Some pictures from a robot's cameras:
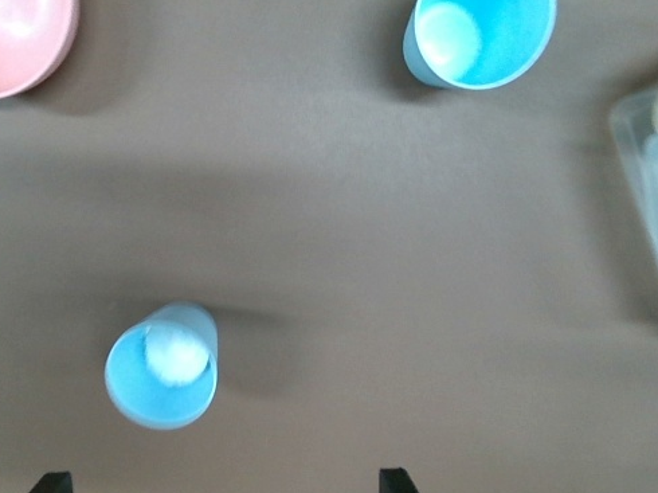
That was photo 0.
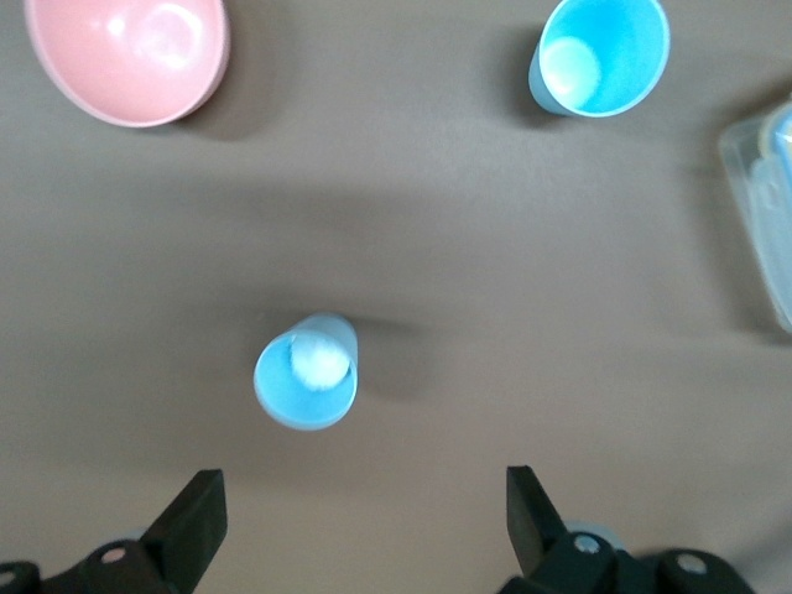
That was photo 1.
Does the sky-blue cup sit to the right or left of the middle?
Right.
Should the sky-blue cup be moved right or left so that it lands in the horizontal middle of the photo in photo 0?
Left.
